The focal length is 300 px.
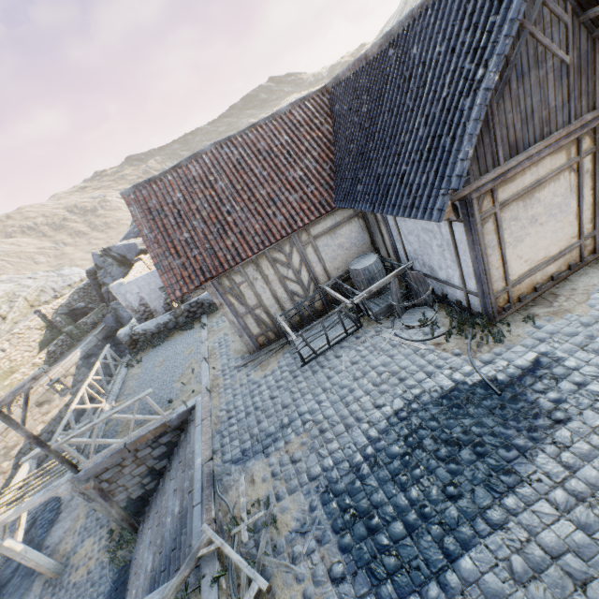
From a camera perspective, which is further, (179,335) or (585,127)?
(179,335)

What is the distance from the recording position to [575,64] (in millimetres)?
5047

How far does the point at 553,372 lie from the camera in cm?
511

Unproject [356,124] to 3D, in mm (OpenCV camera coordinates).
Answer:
(1544, -4784, 8164)

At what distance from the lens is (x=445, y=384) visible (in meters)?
5.86

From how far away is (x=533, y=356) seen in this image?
552 cm

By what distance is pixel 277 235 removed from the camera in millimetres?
8570

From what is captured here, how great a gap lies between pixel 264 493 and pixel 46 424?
1777 centimetres

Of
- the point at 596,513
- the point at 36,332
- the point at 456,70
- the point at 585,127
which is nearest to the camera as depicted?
the point at 596,513

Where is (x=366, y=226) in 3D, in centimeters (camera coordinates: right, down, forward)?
(210, -230, 938)

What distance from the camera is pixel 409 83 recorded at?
19.9ft

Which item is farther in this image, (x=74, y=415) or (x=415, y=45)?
(x=74, y=415)

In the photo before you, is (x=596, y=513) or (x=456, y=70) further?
(x=456, y=70)

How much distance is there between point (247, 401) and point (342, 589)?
15.1 ft

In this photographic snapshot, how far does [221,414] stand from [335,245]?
5.89 meters

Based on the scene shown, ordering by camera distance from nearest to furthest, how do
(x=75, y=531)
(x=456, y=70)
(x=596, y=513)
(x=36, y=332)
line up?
(x=596, y=513) < (x=456, y=70) < (x=75, y=531) < (x=36, y=332)

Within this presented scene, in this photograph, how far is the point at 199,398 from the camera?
9125 mm

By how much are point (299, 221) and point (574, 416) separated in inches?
280

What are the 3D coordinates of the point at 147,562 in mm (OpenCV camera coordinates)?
(-3940, 6824, 7758)

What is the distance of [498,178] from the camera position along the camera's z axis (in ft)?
17.3

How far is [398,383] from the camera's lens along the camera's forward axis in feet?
20.9

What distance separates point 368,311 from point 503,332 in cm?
338

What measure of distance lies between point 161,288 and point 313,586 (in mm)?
8913
